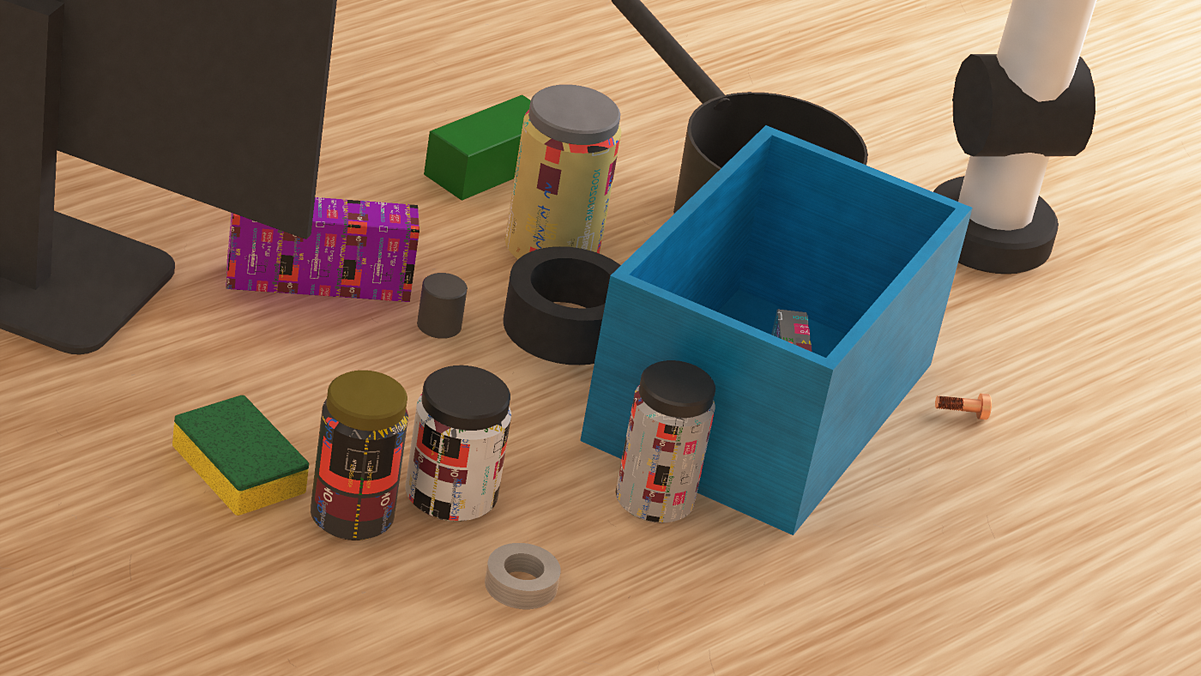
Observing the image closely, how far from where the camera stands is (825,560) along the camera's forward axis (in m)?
2.415

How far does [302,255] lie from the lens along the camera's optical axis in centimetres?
258.1

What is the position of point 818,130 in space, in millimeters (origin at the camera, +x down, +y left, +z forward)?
(-197, -208, 2825)

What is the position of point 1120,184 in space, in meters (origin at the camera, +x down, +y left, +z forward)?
(-0.153, -0.520, 2.968)

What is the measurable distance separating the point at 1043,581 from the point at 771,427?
0.262 m

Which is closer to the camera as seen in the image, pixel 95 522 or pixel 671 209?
pixel 95 522

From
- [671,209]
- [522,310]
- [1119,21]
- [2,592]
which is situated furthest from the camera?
[1119,21]

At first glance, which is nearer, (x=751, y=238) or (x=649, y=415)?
(x=649, y=415)

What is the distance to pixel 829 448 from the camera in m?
2.432

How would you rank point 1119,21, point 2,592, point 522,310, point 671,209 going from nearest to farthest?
point 2,592 → point 522,310 → point 671,209 → point 1119,21

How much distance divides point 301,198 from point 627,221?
0.453 meters

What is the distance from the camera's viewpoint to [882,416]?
256.4 centimetres

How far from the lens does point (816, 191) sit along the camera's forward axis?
2.620 metres

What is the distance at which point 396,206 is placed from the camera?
2601mm

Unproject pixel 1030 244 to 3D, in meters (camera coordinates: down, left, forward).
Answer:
(-0.088, -0.404, 2.789)

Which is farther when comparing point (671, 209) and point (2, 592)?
point (671, 209)

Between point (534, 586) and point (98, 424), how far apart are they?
394mm

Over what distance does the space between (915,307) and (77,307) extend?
71.2cm

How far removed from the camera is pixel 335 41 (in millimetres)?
2966

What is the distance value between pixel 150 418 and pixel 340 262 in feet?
0.813

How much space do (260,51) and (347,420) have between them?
0.310 meters

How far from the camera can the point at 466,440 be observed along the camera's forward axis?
2.329m

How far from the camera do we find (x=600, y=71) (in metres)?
2.996
